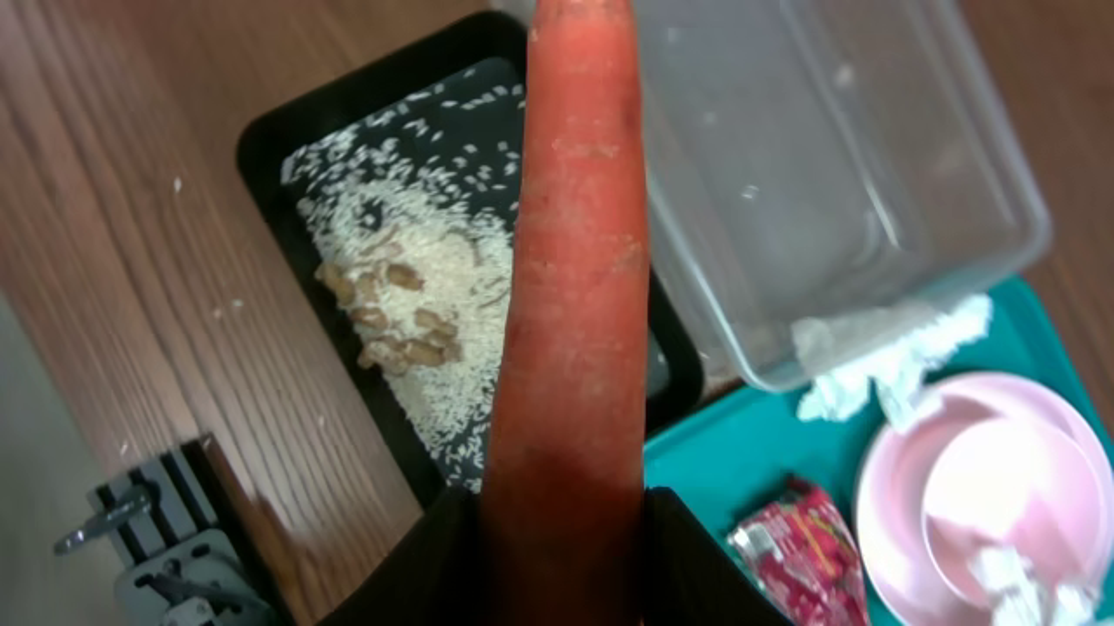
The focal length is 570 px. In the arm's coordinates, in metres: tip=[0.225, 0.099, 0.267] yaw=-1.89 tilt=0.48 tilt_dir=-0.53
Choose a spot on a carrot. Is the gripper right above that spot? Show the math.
Carrot: at (563, 480)
Spot straight below the gripper: (553, 514)
Offset right in the image ~ 0.000 m
Offset up in the image ~ 0.009 m
Image right, in the arm's axes = (cos(yaw), sin(yaw)) = (cos(-1.89), sin(-1.89)) = (-0.314, -0.949)
Image up, in the arm's axes = (-sin(yaw), cos(yaw)) = (0.949, -0.314)
Move = offset right * image right + offset up * image up = 0.000 * (-0.314, -0.949) + 0.009 * (0.949, -0.314) = (0.009, -0.003) m
New position = tip + move = (0.225, 0.099) + (0.009, -0.003) = (0.234, 0.096) m
Distance to move = sqrt(0.009**2 + (-0.003)**2) = 0.009 m
Lined up (within 0.02 m)? 0.009 < 0.02, so yes
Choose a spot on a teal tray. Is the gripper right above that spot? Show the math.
Teal tray: at (724, 458)
Spot straight below the gripper: (553, 514)
Offset right in the image ~ 0.144 m
Offset up in the image ~ -0.057 m, after correcting for the viewing angle (in raw pixels, the point is above the landing spot)
Image right, in the arm's axes = (cos(yaw), sin(yaw)) = (cos(-1.89), sin(-1.89)) = (-0.314, -0.949)
Image up, in the arm's axes = (-sin(yaw), cos(yaw)) = (0.949, -0.314)
Move = offset right * image right + offset up * image up = 0.144 * (-0.314, -0.949) + (-0.057) * (0.949, -0.314) = (-0.099, -0.119) m
New position = tip + move = (0.225, 0.099) + (-0.099, -0.119) = (0.126, -0.020) m
Distance to move = sqrt((-0.099)**2 + (-0.119)**2) = 0.155 m
Lined up (within 0.02 m)? 0.155 >= 0.02, so no
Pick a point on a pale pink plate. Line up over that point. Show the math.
Pale pink plate: at (980, 397)
Spot straight below the gripper: (553, 514)
Offset right in the image ~ 0.313 m
Offset up in the image ~ -0.014 m, after correcting for the viewing angle (in raw pixels, the point is above the landing spot)
Image right, in the arm's axes = (cos(yaw), sin(yaw)) = (cos(-1.89), sin(-1.89)) = (-0.314, -0.949)
Image up, in the arm's axes = (-sin(yaw), cos(yaw)) = (0.949, -0.314)
Move = offset right * image right + offset up * image up = 0.313 * (-0.314, -0.949) + (-0.014) * (0.949, -0.314) = (-0.112, -0.293) m
New position = tip + move = (0.225, 0.099) + (-0.112, -0.293) = (0.113, -0.194) m
Distance to move = sqrt((-0.112)**2 + (-0.293)**2) = 0.314 m
Lined up before the move (within 0.02 m)? 0.314 >= 0.02, so no
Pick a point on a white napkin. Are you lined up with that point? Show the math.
White napkin: at (895, 366)
Spot straight below the gripper: (553, 514)
Offset right in the image ~ 0.245 m
Offset up in the image ~ 0.007 m
Image right, in the arm's axes = (cos(yaw), sin(yaw)) = (cos(-1.89), sin(-1.89)) = (-0.314, -0.949)
Image up, in the arm's axes = (-sin(yaw), cos(yaw)) = (0.949, -0.314)
Move = offset right * image right + offset up * image up = 0.245 * (-0.314, -0.949) + 0.007 * (0.949, -0.314) = (-0.070, -0.235) m
New position = tip + move = (0.225, 0.099) + (-0.070, -0.235) = (0.155, -0.136) m
Distance to move = sqrt((-0.070)**2 + (-0.235)**2) = 0.245 m
Lined up (within 0.02 m)? 0.245 >= 0.02, so no
